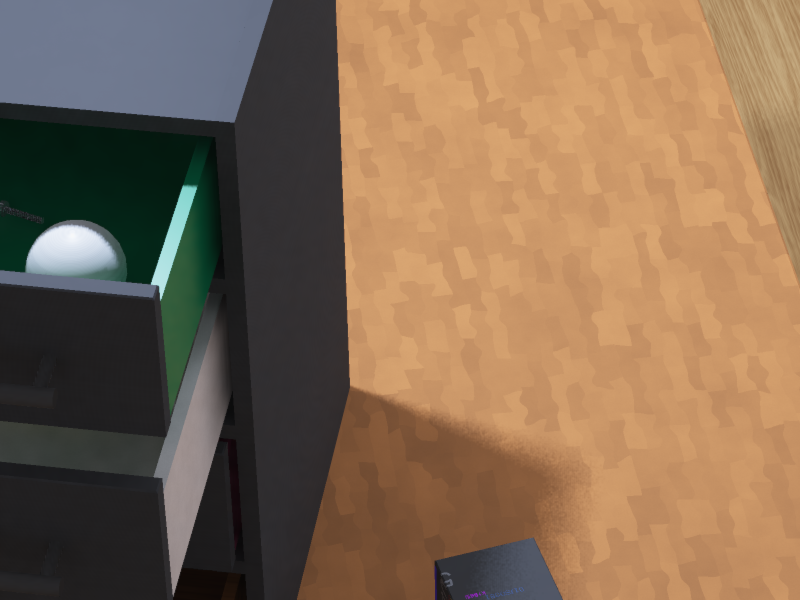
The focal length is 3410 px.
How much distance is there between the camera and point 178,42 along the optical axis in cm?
192.7

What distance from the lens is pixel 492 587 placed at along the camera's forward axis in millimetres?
2147

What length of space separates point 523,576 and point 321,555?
7.24 inches

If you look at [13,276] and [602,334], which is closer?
[13,276]

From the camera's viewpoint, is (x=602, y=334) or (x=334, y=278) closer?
(x=334, y=278)

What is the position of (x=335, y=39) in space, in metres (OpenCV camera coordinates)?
(-0.042, -0.168, 2.195)

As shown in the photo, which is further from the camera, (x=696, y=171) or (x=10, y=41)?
(x=696, y=171)

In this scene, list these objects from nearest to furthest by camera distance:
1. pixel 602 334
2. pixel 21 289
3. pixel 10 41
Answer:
1. pixel 21 289
2. pixel 10 41
3. pixel 602 334

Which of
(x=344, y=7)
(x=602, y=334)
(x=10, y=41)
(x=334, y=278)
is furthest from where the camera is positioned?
(x=344, y=7)

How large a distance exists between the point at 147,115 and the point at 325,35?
0.30 m

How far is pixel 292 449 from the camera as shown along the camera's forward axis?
85.69 inches

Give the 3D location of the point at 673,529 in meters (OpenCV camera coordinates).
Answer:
(0.184, 0.155, 2.295)

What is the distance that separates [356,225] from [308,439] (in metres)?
0.33

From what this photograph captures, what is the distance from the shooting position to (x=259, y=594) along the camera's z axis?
212.0cm

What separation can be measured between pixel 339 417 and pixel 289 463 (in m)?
0.20

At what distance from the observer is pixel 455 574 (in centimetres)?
215.6

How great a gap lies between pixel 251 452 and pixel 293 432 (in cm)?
13.7

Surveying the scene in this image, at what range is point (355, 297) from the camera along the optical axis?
2.48m

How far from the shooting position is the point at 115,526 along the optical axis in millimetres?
1863

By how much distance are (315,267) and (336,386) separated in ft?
0.53

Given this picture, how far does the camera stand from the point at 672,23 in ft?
8.91

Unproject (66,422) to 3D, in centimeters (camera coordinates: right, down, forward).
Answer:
(-18.2, 6.7, 185.5)

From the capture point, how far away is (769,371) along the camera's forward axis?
94.90 inches
